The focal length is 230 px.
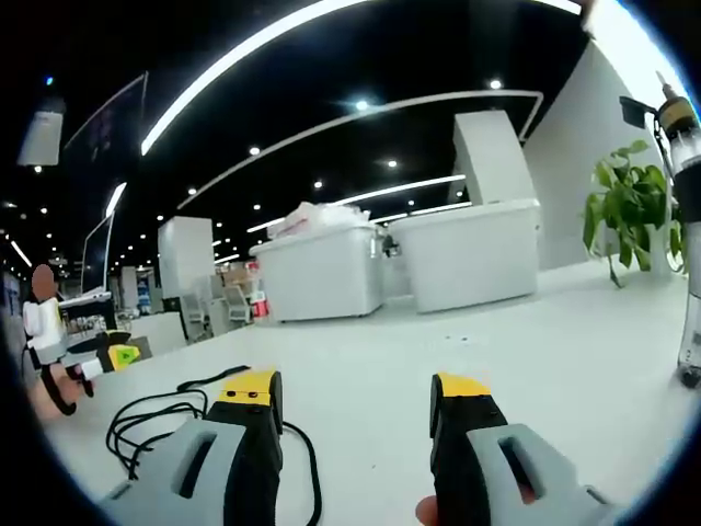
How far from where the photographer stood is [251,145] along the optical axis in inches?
106.27

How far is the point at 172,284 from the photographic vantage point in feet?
10.578

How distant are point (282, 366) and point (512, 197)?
107.01 inches

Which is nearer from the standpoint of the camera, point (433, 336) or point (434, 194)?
point (433, 336)

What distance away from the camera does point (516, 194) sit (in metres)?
2.117

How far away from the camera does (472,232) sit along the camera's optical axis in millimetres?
486

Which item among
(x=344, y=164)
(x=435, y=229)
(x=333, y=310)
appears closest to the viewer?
(x=435, y=229)

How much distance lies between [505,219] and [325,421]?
527mm

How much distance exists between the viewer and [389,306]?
75.3cm

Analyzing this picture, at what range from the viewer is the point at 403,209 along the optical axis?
491.9 centimetres

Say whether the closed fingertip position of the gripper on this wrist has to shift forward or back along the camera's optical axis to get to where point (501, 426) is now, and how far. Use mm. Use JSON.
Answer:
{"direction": "back", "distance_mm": 75}

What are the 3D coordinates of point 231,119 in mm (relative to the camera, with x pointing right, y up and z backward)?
(-1592, 1767, -2098)

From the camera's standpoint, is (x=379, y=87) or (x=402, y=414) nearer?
(x=402, y=414)

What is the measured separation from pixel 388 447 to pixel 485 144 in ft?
9.762

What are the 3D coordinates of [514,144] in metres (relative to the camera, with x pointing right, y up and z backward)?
(1.853, 1.459, -2.081)

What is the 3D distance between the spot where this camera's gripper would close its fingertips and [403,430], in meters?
0.096

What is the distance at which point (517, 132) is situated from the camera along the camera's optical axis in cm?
276.8

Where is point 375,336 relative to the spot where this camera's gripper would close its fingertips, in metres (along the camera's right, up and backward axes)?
(0.016, -0.092, -0.324)

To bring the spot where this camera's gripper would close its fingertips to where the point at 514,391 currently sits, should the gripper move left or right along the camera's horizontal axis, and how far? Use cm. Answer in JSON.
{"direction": "right", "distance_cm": 13.7}

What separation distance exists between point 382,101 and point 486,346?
2.919 m

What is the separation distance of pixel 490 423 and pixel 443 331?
1.214 feet

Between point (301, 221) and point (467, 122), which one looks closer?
point (301, 221)

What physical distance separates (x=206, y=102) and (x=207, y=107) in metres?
0.093

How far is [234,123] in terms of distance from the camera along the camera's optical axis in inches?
85.69

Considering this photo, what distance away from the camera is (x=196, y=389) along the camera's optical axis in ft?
0.805

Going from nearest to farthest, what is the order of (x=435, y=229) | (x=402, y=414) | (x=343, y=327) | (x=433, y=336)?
(x=402, y=414) < (x=433, y=336) < (x=435, y=229) < (x=343, y=327)

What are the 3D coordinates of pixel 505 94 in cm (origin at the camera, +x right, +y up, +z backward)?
(175.5, 206.9, -183.6)
